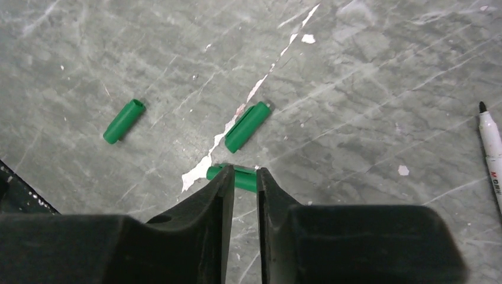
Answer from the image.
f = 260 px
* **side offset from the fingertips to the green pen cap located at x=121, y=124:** 0.103 metres to the left.
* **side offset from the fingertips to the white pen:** 0.149 metres to the right.
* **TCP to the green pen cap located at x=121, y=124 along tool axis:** 0.060 metres.
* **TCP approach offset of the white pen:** 0.024 metres.
